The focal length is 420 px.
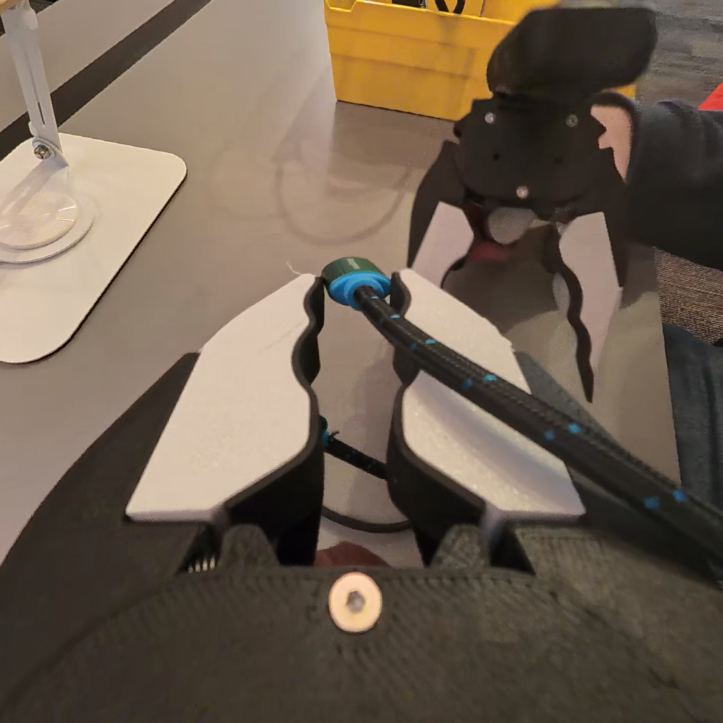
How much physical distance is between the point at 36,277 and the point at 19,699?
0.350 metres

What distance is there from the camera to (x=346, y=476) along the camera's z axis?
0.852 feet

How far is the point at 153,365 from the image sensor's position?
0.937ft

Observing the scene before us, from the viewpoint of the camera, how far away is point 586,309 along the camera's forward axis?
22.1cm

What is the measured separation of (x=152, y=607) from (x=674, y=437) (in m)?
0.316

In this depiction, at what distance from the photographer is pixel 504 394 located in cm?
7.7

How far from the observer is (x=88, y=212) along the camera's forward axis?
13.12 inches

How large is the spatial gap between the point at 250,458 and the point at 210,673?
3.0 cm

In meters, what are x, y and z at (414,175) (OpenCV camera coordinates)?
(0.050, -0.180, 0.379)

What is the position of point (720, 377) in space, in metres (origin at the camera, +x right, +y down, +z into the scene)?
(0.265, 0.008, 0.317)

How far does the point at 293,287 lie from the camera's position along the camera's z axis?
4.51 inches

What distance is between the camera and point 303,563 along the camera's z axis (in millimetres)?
239

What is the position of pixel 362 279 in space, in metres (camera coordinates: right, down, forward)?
(0.000, -0.025, 0.120)

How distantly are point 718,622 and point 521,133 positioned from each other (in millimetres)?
217

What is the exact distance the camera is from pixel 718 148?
0.940ft

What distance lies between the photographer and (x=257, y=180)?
0.369 meters
